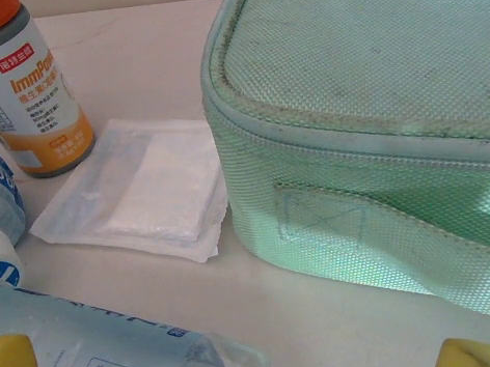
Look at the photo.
[request] Find a white sachet and give the pixel.
[reply] [144, 187]
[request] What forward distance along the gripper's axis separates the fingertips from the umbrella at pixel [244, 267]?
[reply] Umbrella not visible.
